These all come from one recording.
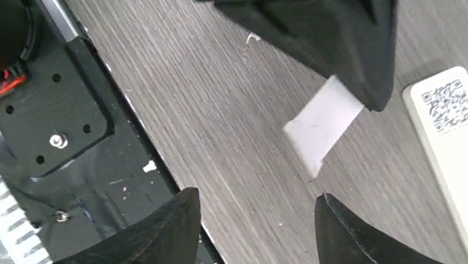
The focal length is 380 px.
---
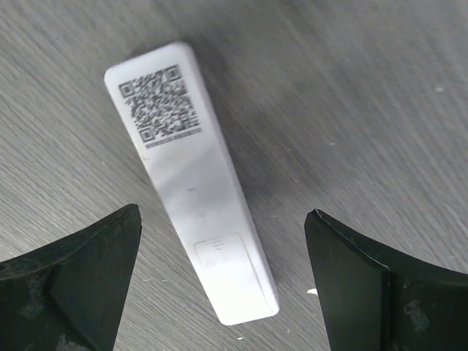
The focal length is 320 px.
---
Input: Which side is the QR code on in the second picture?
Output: Left.
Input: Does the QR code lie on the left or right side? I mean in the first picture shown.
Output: Right.
